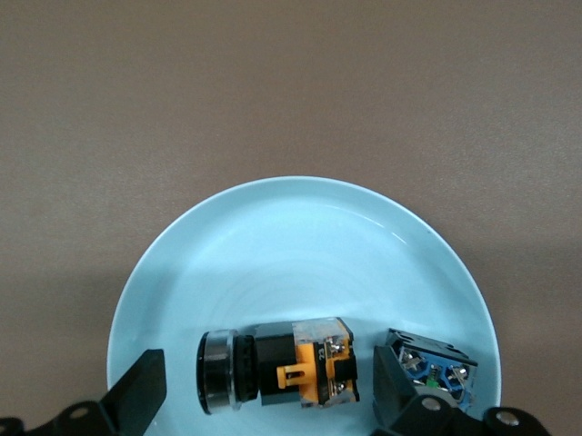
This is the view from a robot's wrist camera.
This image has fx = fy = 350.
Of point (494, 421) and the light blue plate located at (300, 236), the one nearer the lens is point (494, 421).
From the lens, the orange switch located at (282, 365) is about 14.5 centimetres away.
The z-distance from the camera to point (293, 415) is 17.8 centimetres.
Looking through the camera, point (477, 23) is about 17.9 centimetres away.
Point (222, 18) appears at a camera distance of 19.0 centimetres.
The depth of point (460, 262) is 16.0 centimetres.
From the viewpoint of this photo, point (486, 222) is 17.6 centimetres away.
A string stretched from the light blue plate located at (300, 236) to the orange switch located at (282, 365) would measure 6.3 centimetres.
